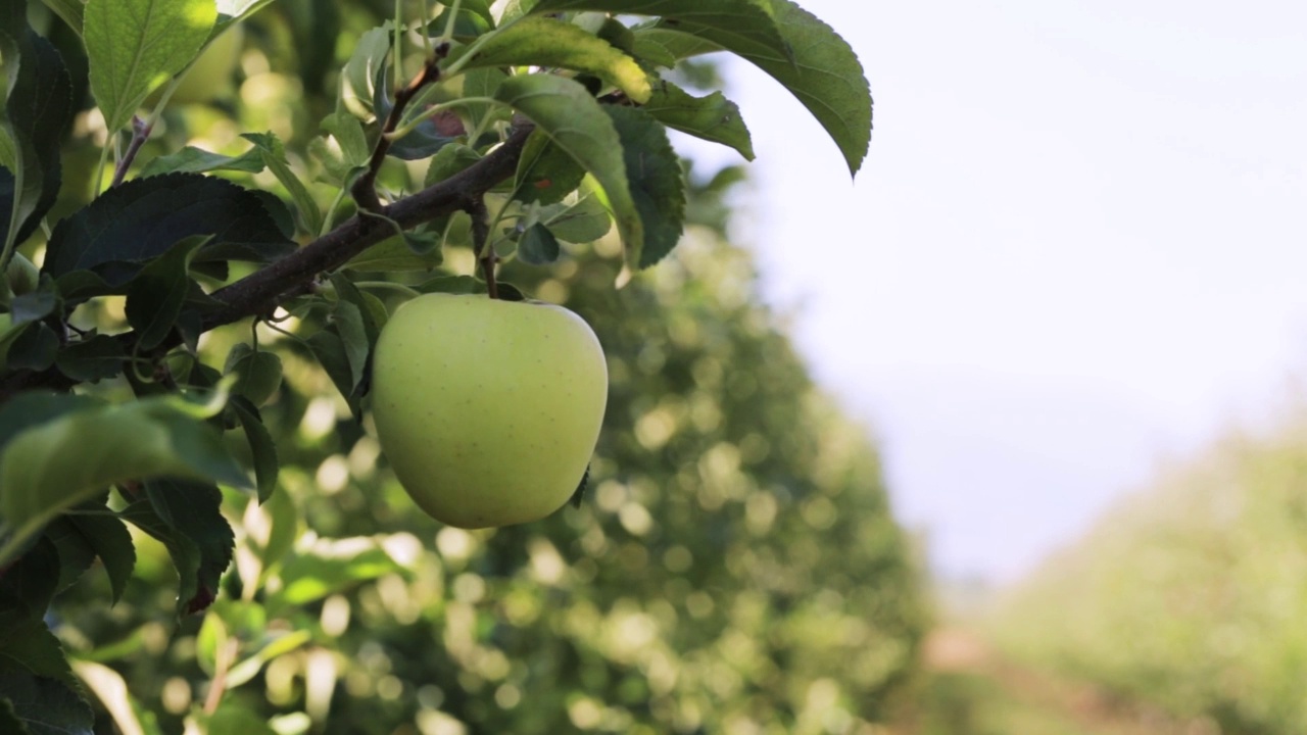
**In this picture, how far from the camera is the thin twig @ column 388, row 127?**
53.5 cm.

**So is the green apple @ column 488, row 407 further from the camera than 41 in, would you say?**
No.

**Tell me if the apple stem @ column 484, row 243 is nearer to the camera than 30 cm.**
No.

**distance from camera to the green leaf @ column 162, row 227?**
56.6 cm from the camera.

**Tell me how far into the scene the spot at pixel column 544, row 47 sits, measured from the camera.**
Around 52.6 cm.

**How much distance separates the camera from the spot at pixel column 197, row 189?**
The camera is 56.9 cm from the spot at pixel column 197, row 189.

